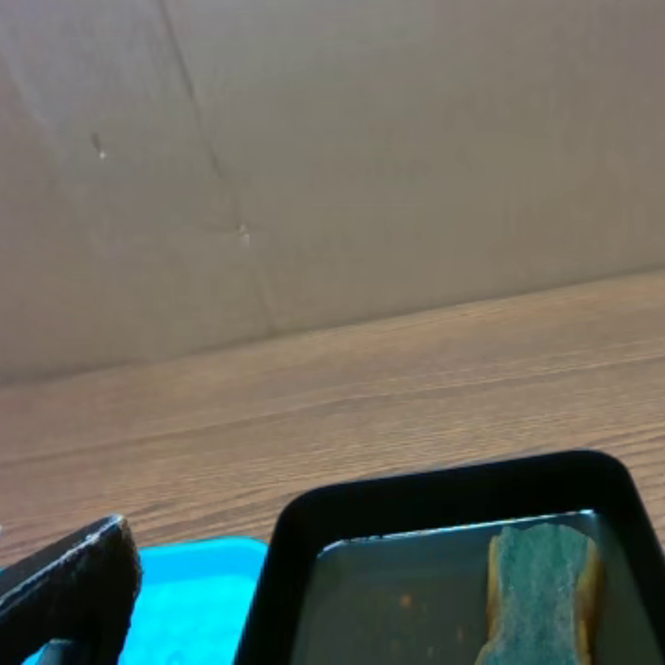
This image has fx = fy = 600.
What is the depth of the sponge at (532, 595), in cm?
26.1
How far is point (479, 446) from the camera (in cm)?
41.8
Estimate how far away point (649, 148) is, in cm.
57.3
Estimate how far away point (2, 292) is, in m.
0.628
